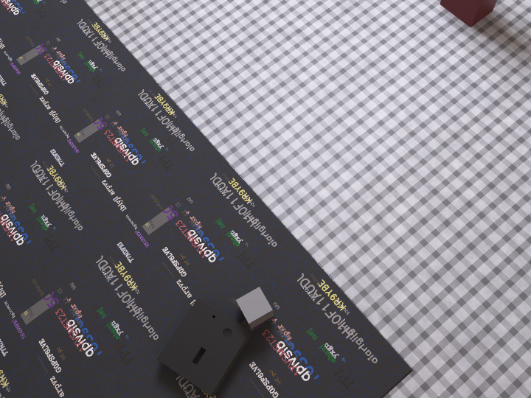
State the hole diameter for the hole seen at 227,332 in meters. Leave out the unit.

0.012

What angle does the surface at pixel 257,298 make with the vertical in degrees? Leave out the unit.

90

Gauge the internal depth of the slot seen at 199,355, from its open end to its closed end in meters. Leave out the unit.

0.008

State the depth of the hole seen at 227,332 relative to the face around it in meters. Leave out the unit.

0.003

